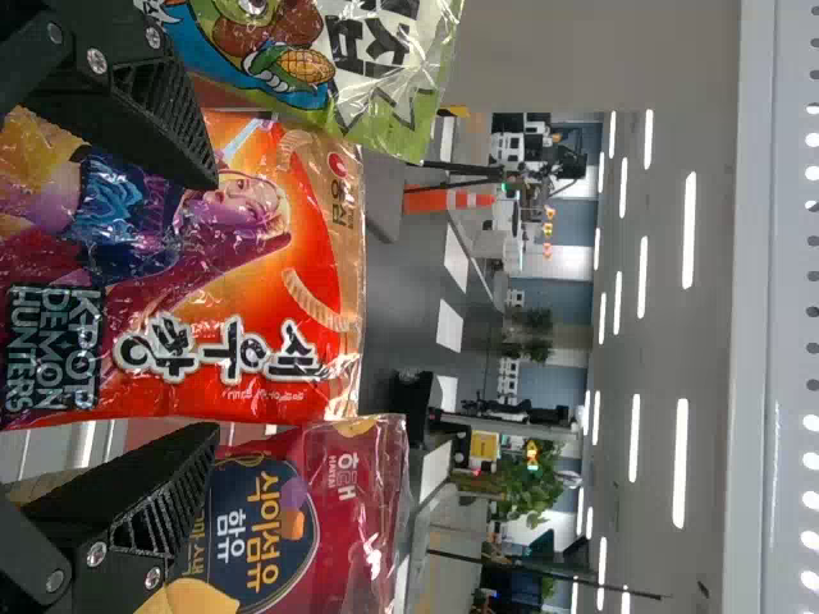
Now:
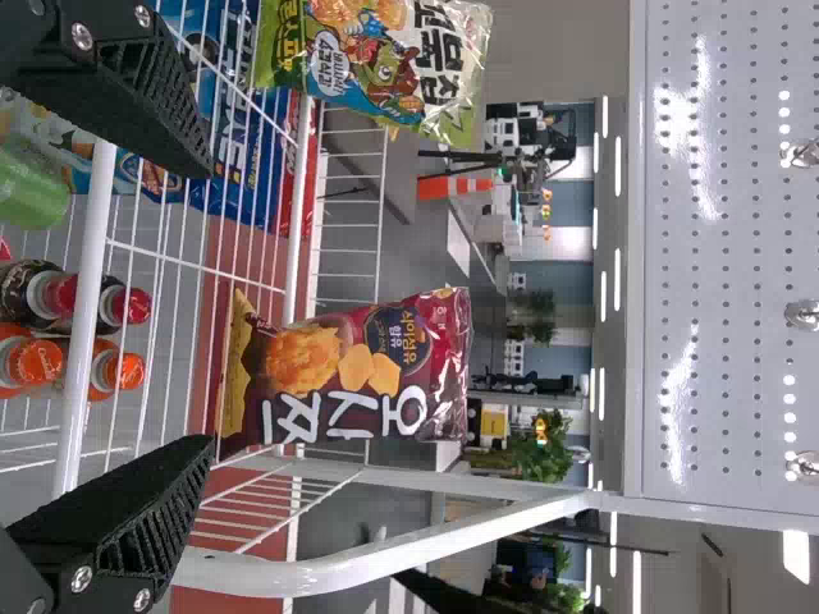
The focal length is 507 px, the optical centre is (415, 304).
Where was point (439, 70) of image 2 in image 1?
[369, 10]
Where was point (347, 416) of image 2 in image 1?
out of view
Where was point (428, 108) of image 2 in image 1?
[342, 78]
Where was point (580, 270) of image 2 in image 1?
[579, 290]
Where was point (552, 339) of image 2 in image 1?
[548, 359]
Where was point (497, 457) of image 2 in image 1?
[485, 481]
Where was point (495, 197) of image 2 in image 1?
[497, 213]
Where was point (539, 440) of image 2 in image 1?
[530, 465]
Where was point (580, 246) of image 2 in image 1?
[580, 265]
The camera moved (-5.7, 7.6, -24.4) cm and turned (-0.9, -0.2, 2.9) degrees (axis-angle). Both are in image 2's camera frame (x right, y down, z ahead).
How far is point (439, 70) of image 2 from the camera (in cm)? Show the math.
Same point in image 1: (369, 10)
Lens distortion: small
Corrected for the turn = (369, 10) rotated by (0.9, 0.2, -2.9) degrees = (355, 2)
Parallax in x = 355 - 439 = -84 px
Pixels from centre = 355 - 415 = -60 px
Depth = (focal length * move right - pixels from centre * move ahead) / parallax = (507 * (-5.7) - (-60) * (-24.4)) / (-84) = (-2889.9 - 1464) / (-84) = -4353.9 / (-84) = 51.8 cm
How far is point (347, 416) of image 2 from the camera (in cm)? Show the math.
Same point in image 1: out of view, so can't triangulate
Estimated depth: about 43.3 cm
